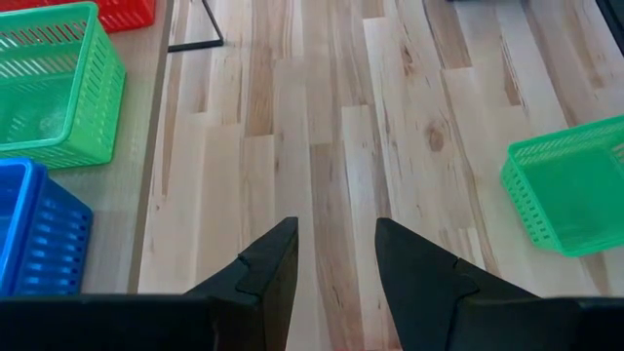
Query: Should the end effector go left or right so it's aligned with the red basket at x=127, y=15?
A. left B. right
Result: A
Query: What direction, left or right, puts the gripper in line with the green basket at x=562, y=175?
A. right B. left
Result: A
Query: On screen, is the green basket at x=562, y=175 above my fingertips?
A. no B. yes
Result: B
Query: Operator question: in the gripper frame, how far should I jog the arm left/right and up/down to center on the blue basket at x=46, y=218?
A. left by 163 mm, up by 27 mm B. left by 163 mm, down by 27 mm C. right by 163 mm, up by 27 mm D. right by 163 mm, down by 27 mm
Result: B
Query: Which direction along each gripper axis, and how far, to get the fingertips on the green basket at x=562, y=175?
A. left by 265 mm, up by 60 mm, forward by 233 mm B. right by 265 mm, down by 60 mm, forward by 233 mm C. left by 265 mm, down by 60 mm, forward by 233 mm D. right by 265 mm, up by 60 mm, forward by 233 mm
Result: B
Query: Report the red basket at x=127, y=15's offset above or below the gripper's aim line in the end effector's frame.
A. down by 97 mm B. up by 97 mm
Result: B
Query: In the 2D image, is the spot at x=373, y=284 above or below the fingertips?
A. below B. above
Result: A
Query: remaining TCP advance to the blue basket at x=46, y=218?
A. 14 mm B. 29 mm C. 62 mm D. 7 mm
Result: C
